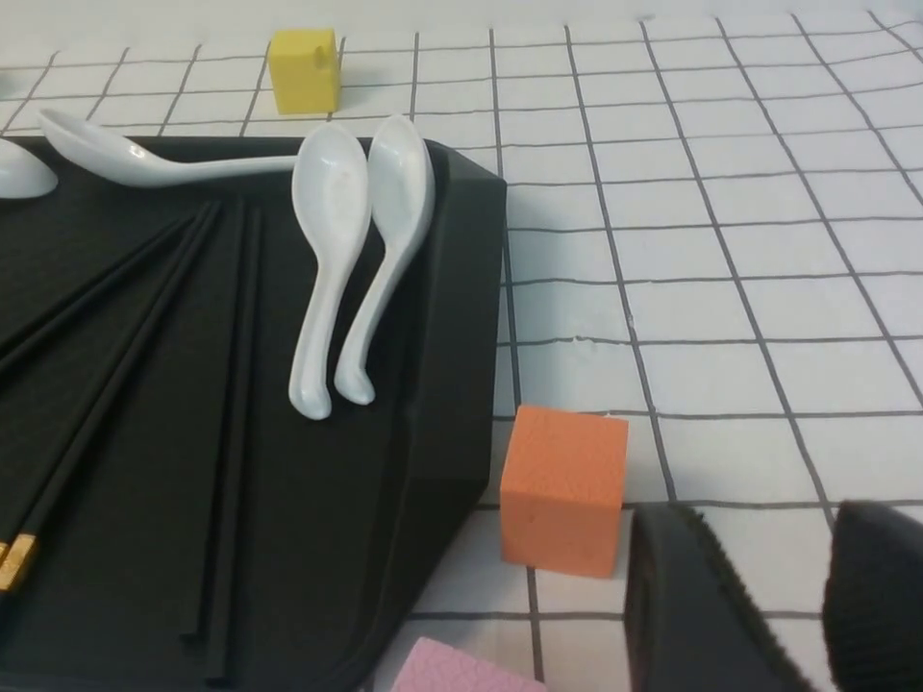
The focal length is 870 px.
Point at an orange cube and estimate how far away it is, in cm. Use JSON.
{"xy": [561, 489], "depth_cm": 27.1}
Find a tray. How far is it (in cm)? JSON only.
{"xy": [441, 317], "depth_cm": 35.5}
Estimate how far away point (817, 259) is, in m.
0.418
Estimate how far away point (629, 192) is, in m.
0.474
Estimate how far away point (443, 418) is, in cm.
31.3
